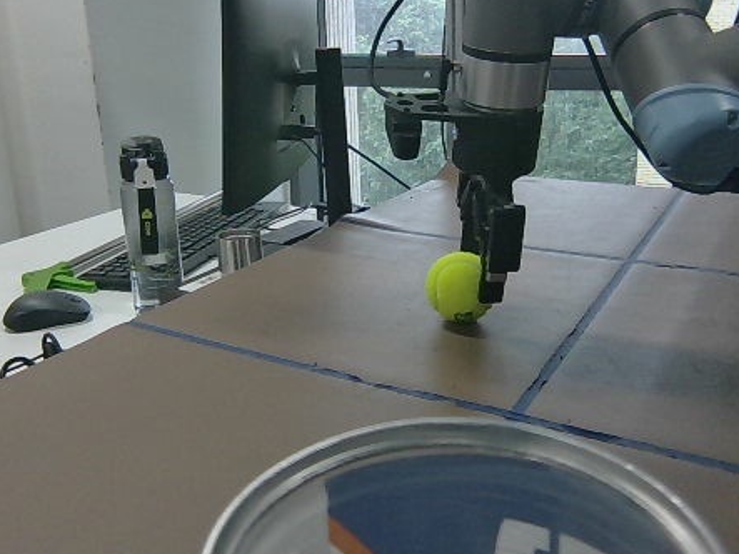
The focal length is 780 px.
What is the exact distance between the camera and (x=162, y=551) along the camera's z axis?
1.459 ft

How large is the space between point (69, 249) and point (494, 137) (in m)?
0.990

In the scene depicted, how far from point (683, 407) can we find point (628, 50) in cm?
26.7

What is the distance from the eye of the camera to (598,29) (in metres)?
0.599

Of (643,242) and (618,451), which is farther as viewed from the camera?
(643,242)

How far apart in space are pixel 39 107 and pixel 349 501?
2410mm

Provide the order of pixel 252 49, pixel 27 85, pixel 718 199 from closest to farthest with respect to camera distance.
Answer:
pixel 252 49
pixel 718 199
pixel 27 85

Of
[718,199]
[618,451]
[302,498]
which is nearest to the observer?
[302,498]

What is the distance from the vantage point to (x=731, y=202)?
1151 mm

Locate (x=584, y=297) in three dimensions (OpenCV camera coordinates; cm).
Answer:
(22.1, 2.1, 79.8)

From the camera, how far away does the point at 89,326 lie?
104.0 centimetres

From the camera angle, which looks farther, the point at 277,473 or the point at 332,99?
the point at 332,99

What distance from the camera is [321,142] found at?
1.281 metres

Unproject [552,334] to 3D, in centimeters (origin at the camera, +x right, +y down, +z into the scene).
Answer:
(16.8, 5.3, 71.3)

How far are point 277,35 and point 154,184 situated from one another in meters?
0.313

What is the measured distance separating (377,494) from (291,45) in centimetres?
89.6

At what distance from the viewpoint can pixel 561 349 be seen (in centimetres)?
68.1

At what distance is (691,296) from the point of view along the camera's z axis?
79.3 cm

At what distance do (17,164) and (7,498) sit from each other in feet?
7.953

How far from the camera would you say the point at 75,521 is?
0.472 meters

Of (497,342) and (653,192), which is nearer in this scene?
(497,342)

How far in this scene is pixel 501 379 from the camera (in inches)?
24.91

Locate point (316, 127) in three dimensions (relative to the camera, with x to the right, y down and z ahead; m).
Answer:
(-0.092, -0.256, 1.322)
